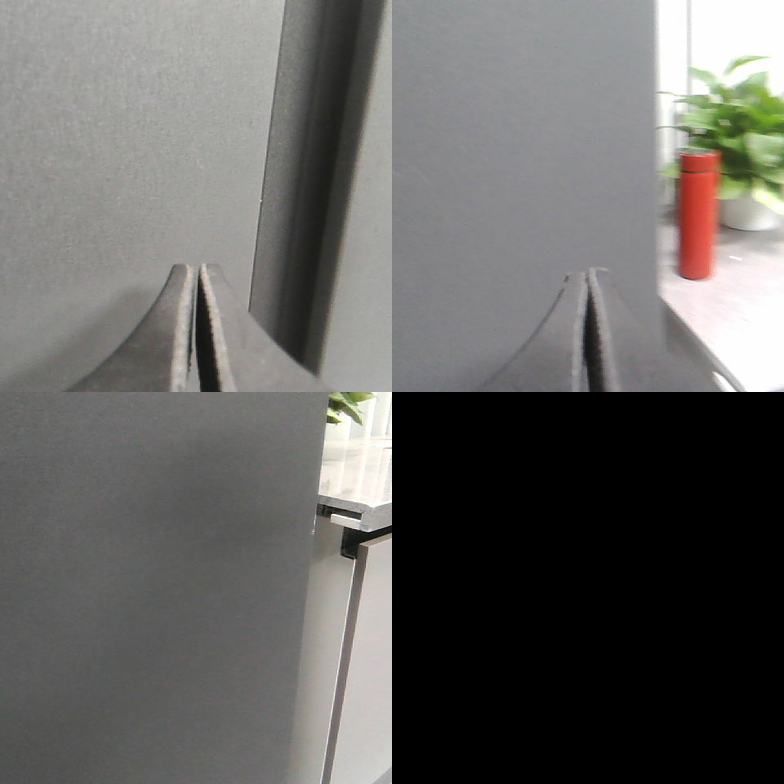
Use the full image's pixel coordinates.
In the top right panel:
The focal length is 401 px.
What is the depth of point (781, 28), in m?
1.058
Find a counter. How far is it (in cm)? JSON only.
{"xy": [764, 310], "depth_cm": 64.8}
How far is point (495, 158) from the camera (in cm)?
34.3
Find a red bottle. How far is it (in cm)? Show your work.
Location: (698, 213)
Edges: (696, 279), (699, 150)
Size in pixels = sqrt((699 - 696)**2 + (279 - 150)**2) = 129 px
Real size ~ 24.0 cm
Depth = focal length * real size / size in pixels = 401 * 24.0 / 129 = 74.6 cm
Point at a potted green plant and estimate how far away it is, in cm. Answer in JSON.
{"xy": [757, 154], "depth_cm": 80.0}
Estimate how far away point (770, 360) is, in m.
0.539
